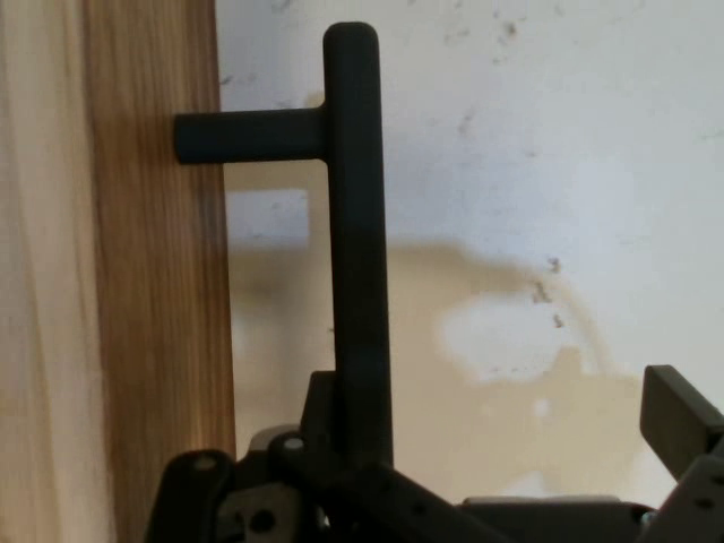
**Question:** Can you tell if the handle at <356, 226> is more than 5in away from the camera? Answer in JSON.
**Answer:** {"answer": true}

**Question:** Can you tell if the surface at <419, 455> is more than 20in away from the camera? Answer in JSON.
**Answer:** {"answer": false}

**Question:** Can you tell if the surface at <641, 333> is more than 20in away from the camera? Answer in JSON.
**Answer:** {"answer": false}

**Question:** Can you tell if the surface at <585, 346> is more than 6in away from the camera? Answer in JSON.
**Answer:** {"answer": true}

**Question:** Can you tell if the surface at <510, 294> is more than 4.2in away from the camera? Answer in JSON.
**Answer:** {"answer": true}

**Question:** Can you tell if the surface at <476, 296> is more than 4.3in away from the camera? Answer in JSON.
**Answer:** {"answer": true}

